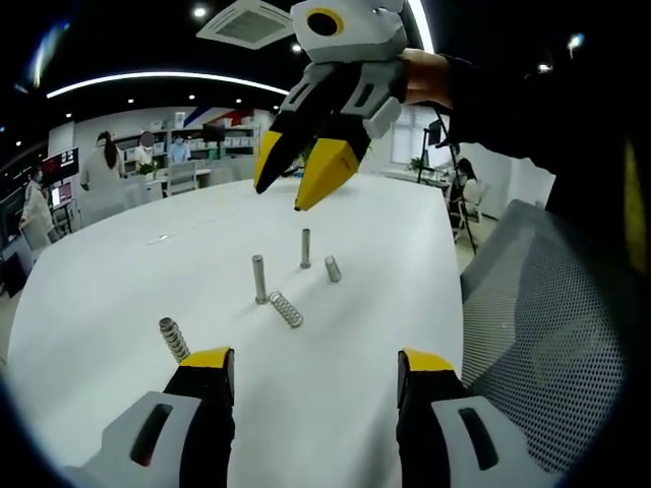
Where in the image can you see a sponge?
not visible
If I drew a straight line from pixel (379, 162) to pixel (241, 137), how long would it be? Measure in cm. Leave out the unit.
403.3
